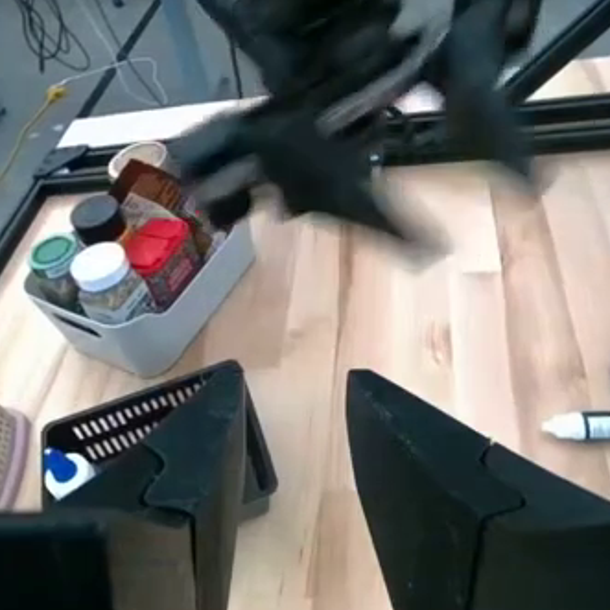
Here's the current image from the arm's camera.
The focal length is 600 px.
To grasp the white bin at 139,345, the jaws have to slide left.
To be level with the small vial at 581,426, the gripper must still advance 9.7 inches.
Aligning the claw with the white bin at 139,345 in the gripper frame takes 3.9 inches left and 5.9 inches down.
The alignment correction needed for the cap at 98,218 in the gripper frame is 5.4 inches left and 2.2 inches down.
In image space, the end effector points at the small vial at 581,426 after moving down.
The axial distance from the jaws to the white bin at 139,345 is 13.9 inches.
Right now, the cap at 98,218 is 17.0 inches from the gripper tips.
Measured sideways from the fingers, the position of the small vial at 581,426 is 8.4 inches right.
